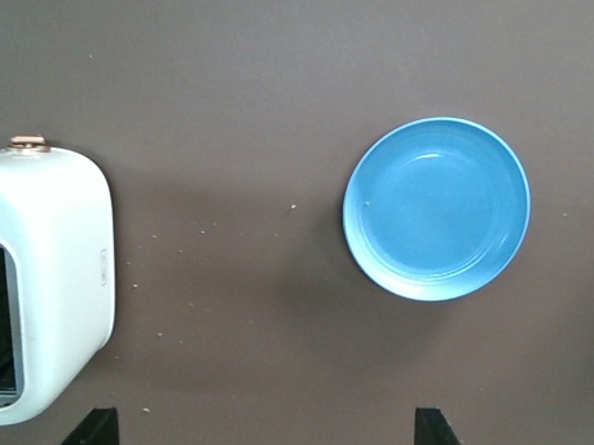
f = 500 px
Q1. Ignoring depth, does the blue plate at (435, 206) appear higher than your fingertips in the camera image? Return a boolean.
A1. True

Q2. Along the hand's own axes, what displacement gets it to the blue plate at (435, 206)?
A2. Right 6.1 inches, up 2.0 inches and forward 15.3 inches

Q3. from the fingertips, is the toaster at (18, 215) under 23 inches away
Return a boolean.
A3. True

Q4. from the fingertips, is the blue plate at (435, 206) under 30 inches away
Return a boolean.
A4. True

